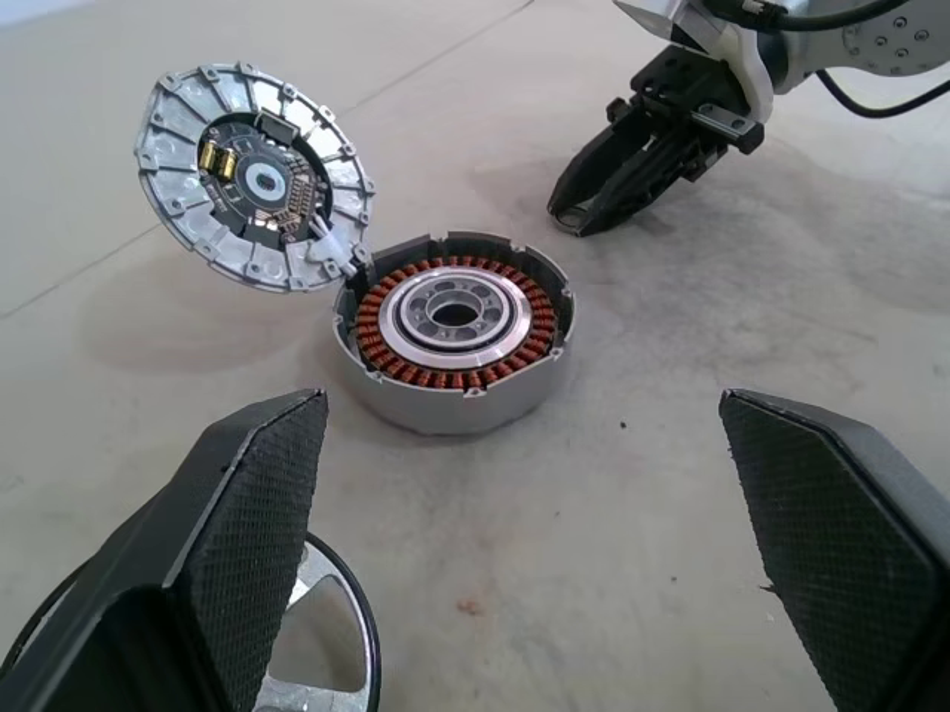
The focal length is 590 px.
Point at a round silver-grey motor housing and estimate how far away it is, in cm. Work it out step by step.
Position in the image: (453, 325)
Opposite edges: (336, 333), (572, 333)
Span in pixels = 572 - 336 = 236 px
Real span ~ 9.2 cm
Depth = focal length * real span / span in pixels = 590 * 9.2 / 236 = 23.0 cm
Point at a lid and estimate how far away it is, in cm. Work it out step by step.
Position in the image: (253, 174)
Opposite edges: (143, 122), (364, 232)
Span in pixels = sqrt((364 - 143)**2 + (232 - 122)**2) = 247 px
Real span ~ 8.7 cm
Depth = focal length * real span / span in pixels = 590 * 8.7 / 247 = 20.8 cm
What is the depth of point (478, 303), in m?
0.232
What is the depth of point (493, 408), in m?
0.205
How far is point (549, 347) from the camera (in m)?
0.224
